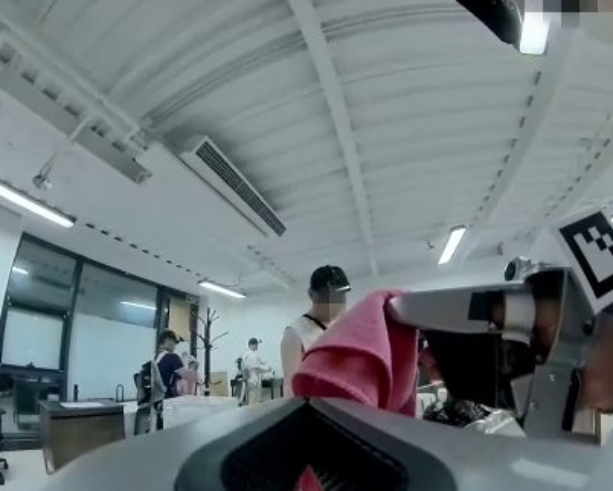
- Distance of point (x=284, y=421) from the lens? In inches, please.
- about 2.9 inches
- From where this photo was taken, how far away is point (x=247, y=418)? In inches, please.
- about 2.8 inches
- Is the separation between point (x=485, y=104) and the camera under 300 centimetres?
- yes
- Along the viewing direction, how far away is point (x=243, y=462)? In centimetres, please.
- about 5.1 centimetres
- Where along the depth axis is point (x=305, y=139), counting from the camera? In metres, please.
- about 2.161 metres
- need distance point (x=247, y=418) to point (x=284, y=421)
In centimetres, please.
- about 1.5 centimetres
